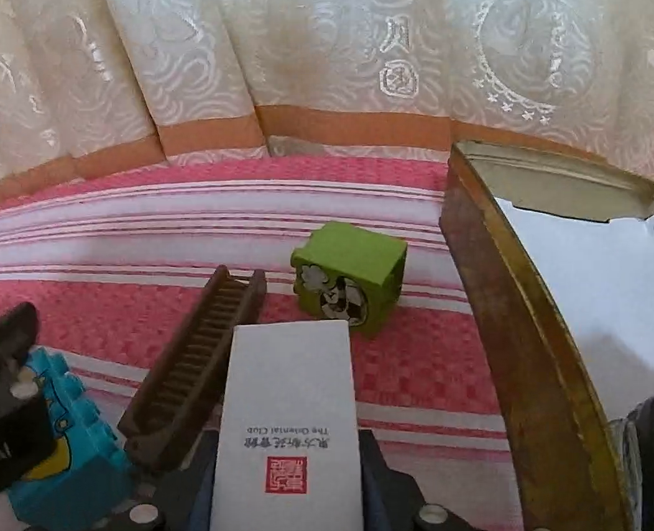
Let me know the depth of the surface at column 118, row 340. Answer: 16.2 centimetres.
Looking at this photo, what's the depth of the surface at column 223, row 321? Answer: 15.1 centimetres.
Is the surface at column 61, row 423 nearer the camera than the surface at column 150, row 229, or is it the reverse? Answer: The surface at column 61, row 423.
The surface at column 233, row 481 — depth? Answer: 8.7 centimetres.
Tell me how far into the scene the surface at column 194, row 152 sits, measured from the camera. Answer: 30.8 centimetres.
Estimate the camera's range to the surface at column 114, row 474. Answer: 9.2 centimetres.
